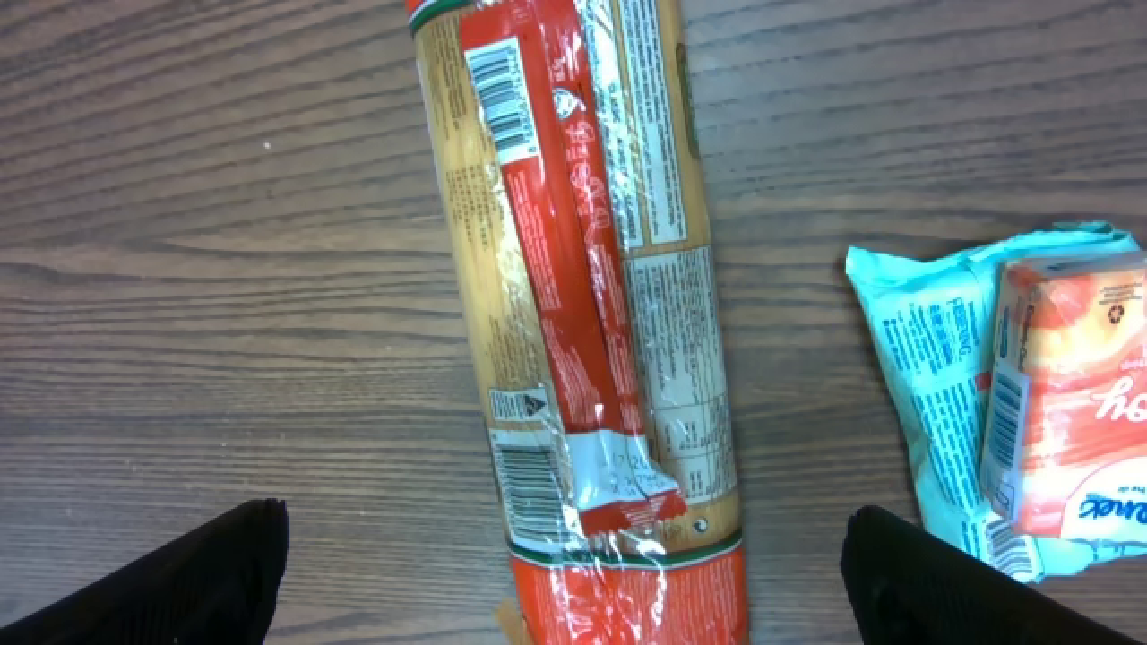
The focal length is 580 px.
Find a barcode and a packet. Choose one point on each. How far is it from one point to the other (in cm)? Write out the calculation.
Barcode: at (495, 60), depth ~ 16.1 cm
Packet: at (1065, 447), depth ~ 15.0 cm
Gap across the image ~ 18.3 cm
Depth gap = 16.1 - 15.0 = 1.1 cm
Distance = sqrt(gap across the image**2 + depth gap**2) = sqrt(18.3**2 + 1.1**2) = 18.3 cm
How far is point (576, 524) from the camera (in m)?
0.190
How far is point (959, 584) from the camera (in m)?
0.068
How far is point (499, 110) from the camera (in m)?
0.163
